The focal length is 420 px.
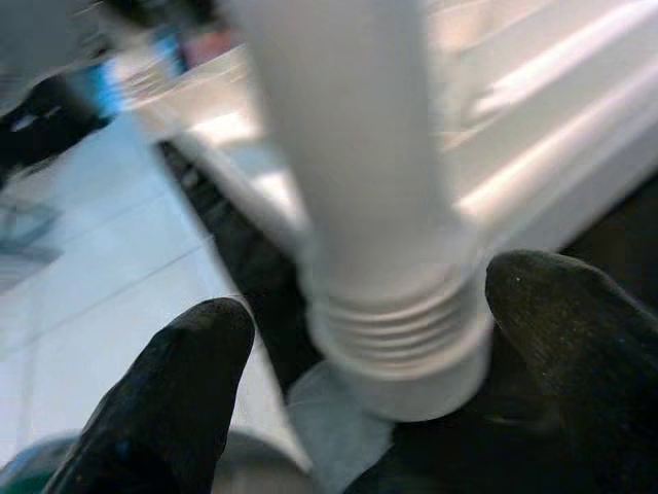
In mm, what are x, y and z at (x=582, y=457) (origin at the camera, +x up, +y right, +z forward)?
(-38, 45, 73)

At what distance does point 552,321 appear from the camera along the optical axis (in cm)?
7.7

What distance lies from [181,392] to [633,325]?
7.4cm

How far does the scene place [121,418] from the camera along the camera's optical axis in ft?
0.20

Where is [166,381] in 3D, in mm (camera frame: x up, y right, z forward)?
(-23, -27, 67)

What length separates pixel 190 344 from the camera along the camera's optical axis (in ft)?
0.25

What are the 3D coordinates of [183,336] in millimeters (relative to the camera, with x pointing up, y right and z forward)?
(-17, -27, 76)

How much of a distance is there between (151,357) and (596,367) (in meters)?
0.07

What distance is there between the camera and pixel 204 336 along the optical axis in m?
0.08

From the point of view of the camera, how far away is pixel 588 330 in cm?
6.9

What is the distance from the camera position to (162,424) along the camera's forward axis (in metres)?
0.06

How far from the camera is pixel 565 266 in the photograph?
0.270 ft

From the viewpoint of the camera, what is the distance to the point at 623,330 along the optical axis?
0.07m

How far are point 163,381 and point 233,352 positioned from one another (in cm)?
2.7

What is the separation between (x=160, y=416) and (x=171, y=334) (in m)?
0.01

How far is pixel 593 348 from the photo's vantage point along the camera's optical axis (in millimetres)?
67
